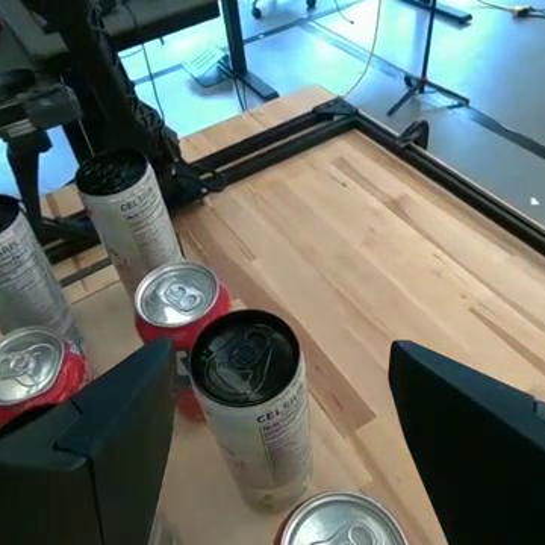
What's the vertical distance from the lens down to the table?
around 50.5 cm
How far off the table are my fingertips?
around 41.1 cm
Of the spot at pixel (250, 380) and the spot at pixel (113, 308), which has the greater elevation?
the spot at pixel (250, 380)
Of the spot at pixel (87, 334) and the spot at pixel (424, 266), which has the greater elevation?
the spot at pixel (87, 334)
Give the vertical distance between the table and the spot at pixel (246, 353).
around 30.2 cm
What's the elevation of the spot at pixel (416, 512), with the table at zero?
around 0.0 cm
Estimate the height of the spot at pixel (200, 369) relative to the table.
around 30.1 cm
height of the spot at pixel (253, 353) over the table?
around 30.2 cm
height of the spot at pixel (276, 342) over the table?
around 30.2 cm
